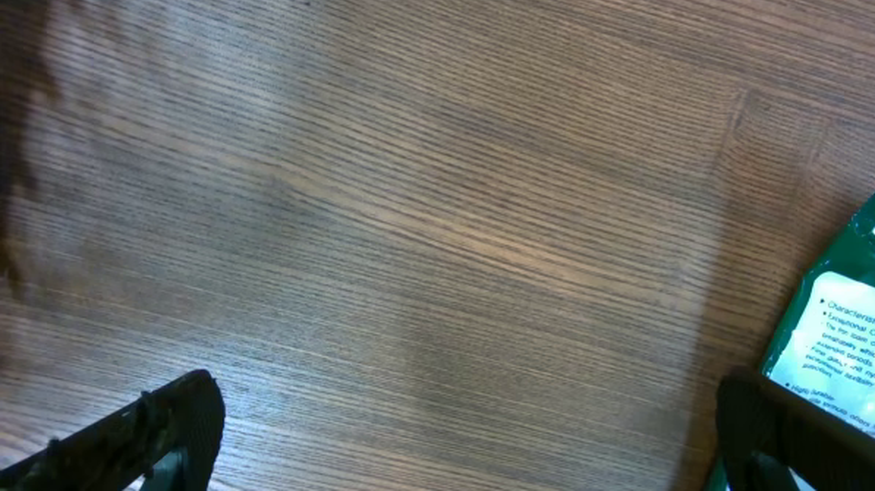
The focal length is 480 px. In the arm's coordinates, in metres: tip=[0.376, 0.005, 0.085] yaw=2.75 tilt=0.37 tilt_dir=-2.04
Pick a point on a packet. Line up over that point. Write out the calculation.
Packet: at (852, 356)
Spot straight below the gripper: (460, 291)
Gap right in the picture ≈ 0.157 m
Gap up in the picture ≈ -0.024 m
Picture right, in the arm's axes = (cos(yaw), sin(yaw)) = (cos(2.75), sin(2.75)) = (-0.924, 0.382)
Picture up, in the arm's axes = (-sin(yaw), cos(yaw)) = (-0.382, -0.924)
Move = gap right × picture right + gap up × picture up = 0.157 × (-0.924, 0.382) + (-0.024) × (-0.382, -0.924) = (-0.136, 0.082) m
New position = tip + move = (0.376, 0.005) + (-0.136, 0.082) = (0.240, 0.087) m
Length of the move = √((-0.136)² + 0.082²) = 0.159 m
Lined up already (within 0.02 m)? 0.159 ≥ 0.02, so no
